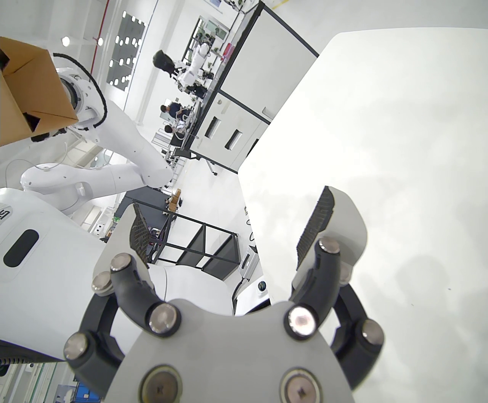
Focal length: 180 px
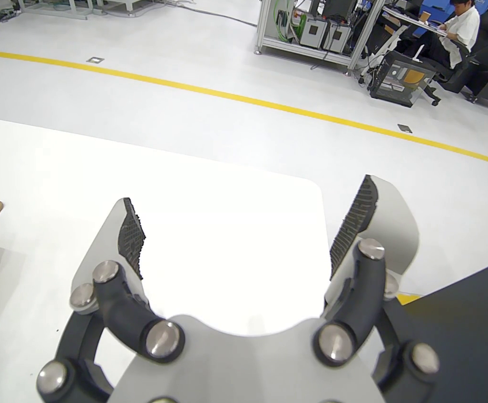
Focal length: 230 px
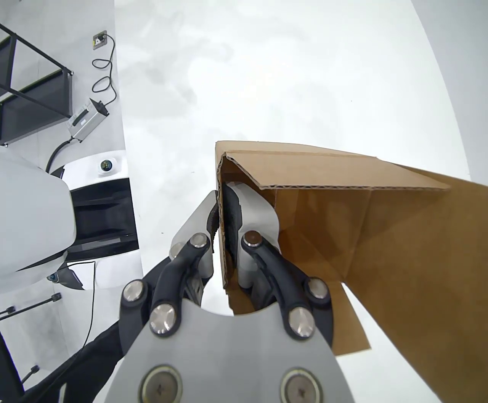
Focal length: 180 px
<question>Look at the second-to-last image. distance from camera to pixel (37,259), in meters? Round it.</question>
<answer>Close to 0.30 m.</answer>
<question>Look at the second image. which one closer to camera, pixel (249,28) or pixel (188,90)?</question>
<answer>Pixel (188,90) is closer.</answer>
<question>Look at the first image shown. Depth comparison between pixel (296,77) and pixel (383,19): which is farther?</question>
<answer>Pixel (383,19).</answer>
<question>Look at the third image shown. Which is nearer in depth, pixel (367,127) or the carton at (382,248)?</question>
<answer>Closer: the carton at (382,248)</answer>
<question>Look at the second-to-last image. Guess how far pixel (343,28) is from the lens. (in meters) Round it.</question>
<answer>2.16 m or so.</answer>
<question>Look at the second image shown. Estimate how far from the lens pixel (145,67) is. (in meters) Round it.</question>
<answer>Somewhere near 2.00 m.</answer>
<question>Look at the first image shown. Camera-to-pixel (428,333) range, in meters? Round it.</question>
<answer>The depth is 0.18 m.</answer>
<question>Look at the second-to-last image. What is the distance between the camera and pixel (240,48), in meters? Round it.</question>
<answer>About 2.49 m.</answer>
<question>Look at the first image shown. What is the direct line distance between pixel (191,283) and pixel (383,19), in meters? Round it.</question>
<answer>approx 2.23 m</answer>
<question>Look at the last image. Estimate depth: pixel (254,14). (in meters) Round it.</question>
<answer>0.33 m, roughly.</answer>
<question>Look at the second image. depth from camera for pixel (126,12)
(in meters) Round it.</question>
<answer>Roughly 2.86 m from the viewpoint.</answer>
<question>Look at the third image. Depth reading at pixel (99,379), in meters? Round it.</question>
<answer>Maybe 0.55 m.</answer>
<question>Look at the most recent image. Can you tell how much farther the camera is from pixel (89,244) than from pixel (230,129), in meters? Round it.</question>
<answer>I'd say 0.36 m.</answer>
